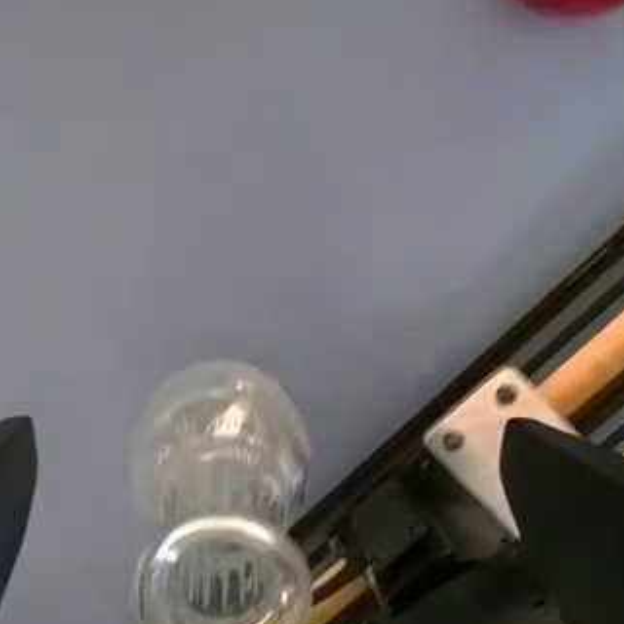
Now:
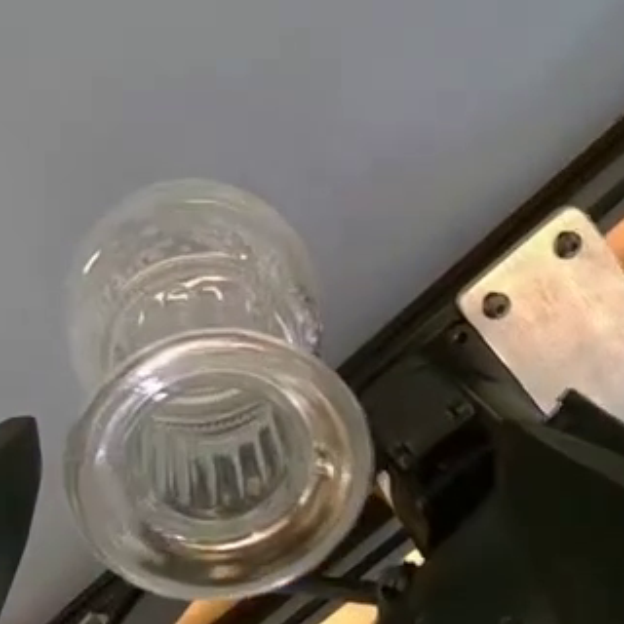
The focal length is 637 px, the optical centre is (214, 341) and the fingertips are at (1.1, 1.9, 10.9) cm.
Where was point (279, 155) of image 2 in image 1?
[285, 329]
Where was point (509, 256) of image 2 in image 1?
[462, 404]
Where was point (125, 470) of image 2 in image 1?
[169, 590]
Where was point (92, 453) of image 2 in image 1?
[150, 581]
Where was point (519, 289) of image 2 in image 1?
[471, 430]
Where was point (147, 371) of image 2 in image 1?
[182, 527]
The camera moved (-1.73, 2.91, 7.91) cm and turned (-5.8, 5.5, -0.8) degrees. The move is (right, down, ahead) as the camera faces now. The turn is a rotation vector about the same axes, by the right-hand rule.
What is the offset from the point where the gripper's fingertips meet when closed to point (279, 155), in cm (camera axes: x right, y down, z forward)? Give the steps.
In image 1: (285, 329)
Lens distortion: small
With the camera's turn undone = (285, 329) rotated by (5.8, -5.5, 0.8) degrees = (224, 265)
Disparity in y = 265 - 155 = 110 px
Pixels from centre = 265 - 341 = -76 px
Depth = (focal length * move down - pixels from centre * move ahead) / disparity = (637 * 2.91 - (-76) * 7.91) / 110 = (1853.67 - (-601.16)) / 110 = 2454.83 / 110 = 22.3 cm
Right of the camera = (x - centre x) * depth / focal length = (279 - 214) * 22.3 / 637 = 2.3 cm
Down from the camera = (y - centre y) * depth / focal length = (155 - 341) * 22.3 / 637 = -6.5 cm
Offset = (right, down, depth) - fingertips = (2.3, -6.5, 22.3) - (1.1, 1.9, 10.9) = (1.2, -8.4, 11.4) cm
Between the fingers? no
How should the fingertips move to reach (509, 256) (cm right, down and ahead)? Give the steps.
In image 1: (462, 404)
Lens distortion: small
With the camera's turn undone = (462, 404) rotated by (5.8, -5.5, 0.8) degrees = (392, 341)
Disparity in x = 392 - 509 = -117 px
Pixels from centre = 392 - 214 = 178 px
Depth = (focal length * move right - pixels from centre * move ahead) / disparity = (637 * (-1.73) - 178 * 7.91) / (-117) = (-1102.01 - 1407.98) / (-117) = -2509.99 / (-117) = 21.5 cm
Right of the camera = (x - centre x) * depth / focal length = (509 - 214) * 21.5 / 637 = 10.0 cm
Down from the camera = (y - centre y) * depth / focal length = (256 - 341) * 21.5 / 637 = -2.9 cm
Offset = (right, down, depth) - fingertips = (10.0, -2.9, 21.5) - (1.1, 1.9, 10.9) = (8.9, -4.8, 10.6) cm
Between the fingers? no
